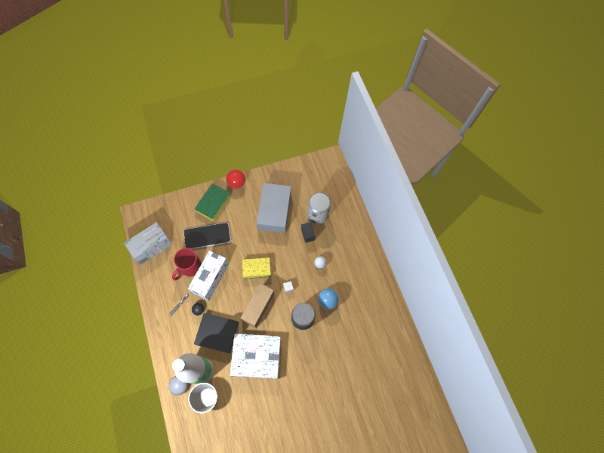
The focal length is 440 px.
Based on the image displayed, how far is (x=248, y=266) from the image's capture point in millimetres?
1438

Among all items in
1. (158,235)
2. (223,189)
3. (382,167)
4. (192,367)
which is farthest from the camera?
(223,189)

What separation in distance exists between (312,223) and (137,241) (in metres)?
0.582

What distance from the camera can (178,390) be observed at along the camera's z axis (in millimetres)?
1278

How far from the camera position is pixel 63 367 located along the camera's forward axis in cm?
221.5

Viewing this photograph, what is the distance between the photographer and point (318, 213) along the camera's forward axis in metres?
1.434

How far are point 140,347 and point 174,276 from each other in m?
1.088

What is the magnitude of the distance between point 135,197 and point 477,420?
212.3 centimetres

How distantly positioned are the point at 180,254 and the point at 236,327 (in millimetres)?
297

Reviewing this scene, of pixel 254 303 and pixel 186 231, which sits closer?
pixel 254 303

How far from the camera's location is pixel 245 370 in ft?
4.303

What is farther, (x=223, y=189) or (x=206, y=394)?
(x=223, y=189)

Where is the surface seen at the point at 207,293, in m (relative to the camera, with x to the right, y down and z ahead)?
(-0.296, 0.209, 1.364)

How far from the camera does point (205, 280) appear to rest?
1.374 metres

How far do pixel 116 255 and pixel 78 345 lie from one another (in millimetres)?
500

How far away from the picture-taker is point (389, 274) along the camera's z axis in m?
1.473

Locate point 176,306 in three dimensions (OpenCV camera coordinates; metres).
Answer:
(-0.406, 0.257, 1.407)

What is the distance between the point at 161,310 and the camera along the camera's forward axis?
1.409 m

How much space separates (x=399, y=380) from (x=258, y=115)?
1948 mm

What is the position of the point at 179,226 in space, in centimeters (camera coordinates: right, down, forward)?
(-42.5, 0.1, 151.2)

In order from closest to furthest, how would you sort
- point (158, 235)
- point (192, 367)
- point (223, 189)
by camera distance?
point (192, 367)
point (158, 235)
point (223, 189)

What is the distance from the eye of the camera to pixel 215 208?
150.9 cm
